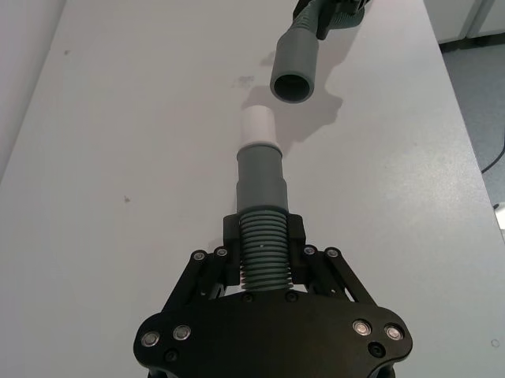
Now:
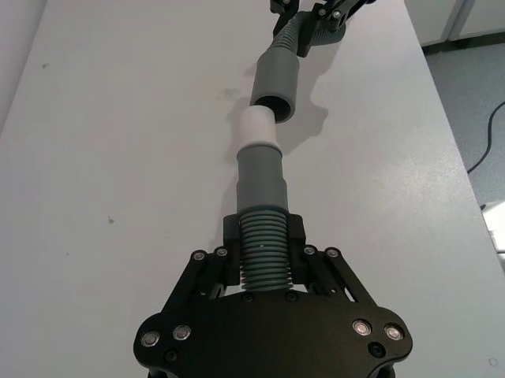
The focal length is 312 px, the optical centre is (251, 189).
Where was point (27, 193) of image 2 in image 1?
[50, 172]
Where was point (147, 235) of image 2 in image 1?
[163, 214]
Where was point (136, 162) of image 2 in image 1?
[154, 145]
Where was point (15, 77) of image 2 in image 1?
[39, 63]
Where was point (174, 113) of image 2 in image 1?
[191, 99]
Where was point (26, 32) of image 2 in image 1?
[50, 20]
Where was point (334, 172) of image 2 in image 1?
[346, 159]
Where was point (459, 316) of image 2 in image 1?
[464, 300]
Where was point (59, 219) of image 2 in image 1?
[80, 197]
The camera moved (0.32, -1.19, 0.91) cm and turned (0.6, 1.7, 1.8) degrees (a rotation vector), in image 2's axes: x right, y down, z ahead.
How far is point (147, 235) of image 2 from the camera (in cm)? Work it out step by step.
Match in image 1: (163, 214)
Lens distortion: small
Corrected for the turn = (163, 214) rotated by (-0.6, -1.7, -1.8) degrees = (154, 220)
Parallax in y = 220 − 235 = -15 px
Pixels from centre = 220 − 189 = 31 px
Depth = (focal length × move down − pixels from centre × move ahead) / parallax = (312 × (-1.19) − 31 × 0.91) / (-15) = (-371.28 − 28.21) / (-15) = -399.49 / (-15) = 26.6 cm
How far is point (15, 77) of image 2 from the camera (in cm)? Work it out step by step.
Match in image 1: (39, 63)
Lens distortion: small
Corrected for the turn = (39, 63) rotated by (-0.6, -1.7, -1.8) degrees = (22, 71)
Parallax in x = 22 − 15 = 7 px, too small to triangulate
Depth by eye ≈ 42.0 cm
